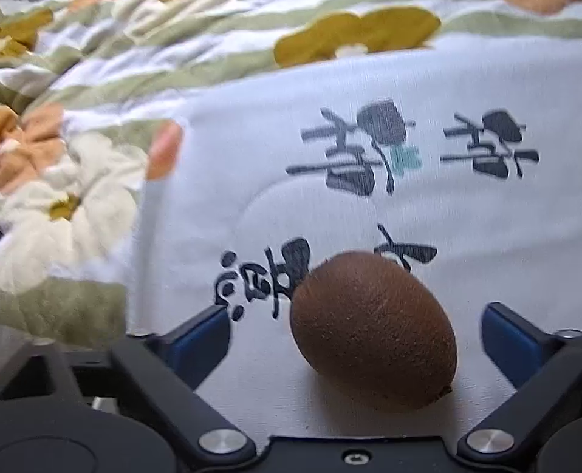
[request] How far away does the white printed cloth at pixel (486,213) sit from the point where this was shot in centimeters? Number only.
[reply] 19.6
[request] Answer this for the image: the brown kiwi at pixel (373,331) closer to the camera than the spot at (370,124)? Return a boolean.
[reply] True
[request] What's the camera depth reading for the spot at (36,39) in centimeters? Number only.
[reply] 83.6
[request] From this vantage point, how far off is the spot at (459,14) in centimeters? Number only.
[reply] 60.2
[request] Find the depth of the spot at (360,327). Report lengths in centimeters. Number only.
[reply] 12.6
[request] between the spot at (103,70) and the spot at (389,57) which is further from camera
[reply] spot at (103,70)
